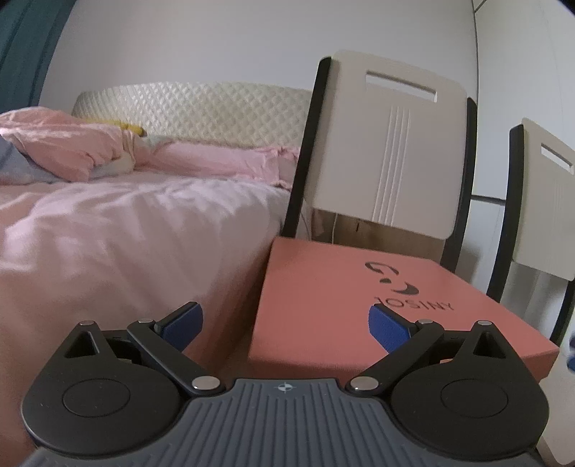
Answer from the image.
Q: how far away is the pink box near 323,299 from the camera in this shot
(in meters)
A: About 0.219 m
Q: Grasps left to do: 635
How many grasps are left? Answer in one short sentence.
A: There are 635 grasps left to do.
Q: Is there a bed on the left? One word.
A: Yes
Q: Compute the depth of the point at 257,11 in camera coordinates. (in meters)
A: About 1.149 m
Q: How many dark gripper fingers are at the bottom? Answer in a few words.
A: Two gripper fingers
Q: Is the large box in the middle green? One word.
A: No
